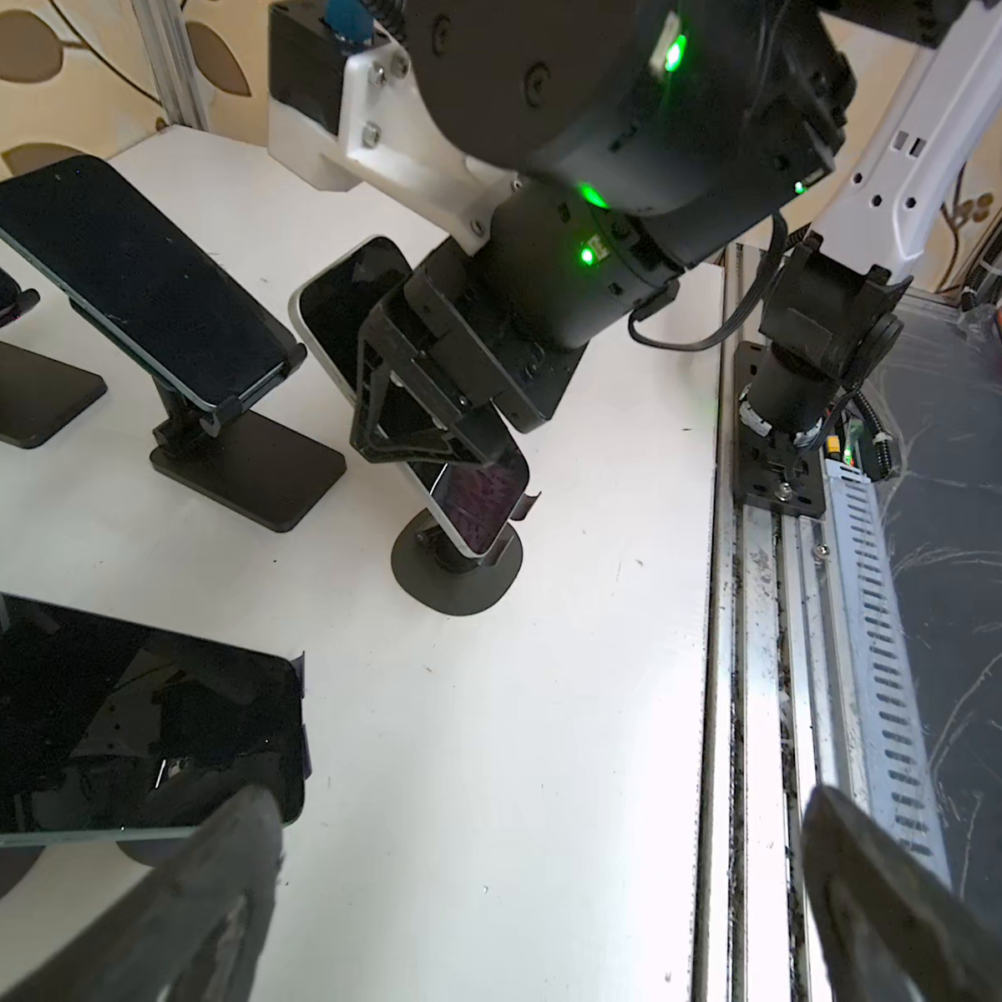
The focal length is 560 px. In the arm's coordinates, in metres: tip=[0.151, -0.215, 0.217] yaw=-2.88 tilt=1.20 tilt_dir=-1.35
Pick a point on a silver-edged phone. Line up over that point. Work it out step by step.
Silver-edged phone: at (337, 303)
Spot straight below the gripper: (493, 956)
Gap right in the image ~ -0.084 m
Gap up in the image ~ 0.197 m
Image right, in the arm's axes = (cos(yaw), sin(yaw)) = (cos(-2.88), sin(-2.88)) = (-0.966, -0.259)
Image up, in the arm's axes = (-sin(yaw), cos(yaw)) = (0.259, -0.966)
Move = gap right * image right + gap up * image up = -0.084 * (-0.966, -0.259) + 0.197 * (0.259, -0.966) = (0.132, -0.169) m
New position = tip + move = (0.151, -0.215) + (0.132, -0.169) = (0.283, -0.384) m
Length of the move = sqrt(0.132**2 + (-0.169)**2) = 0.214 m
Lined up already (within 0.02 m)? 0.214 >= 0.02, so no
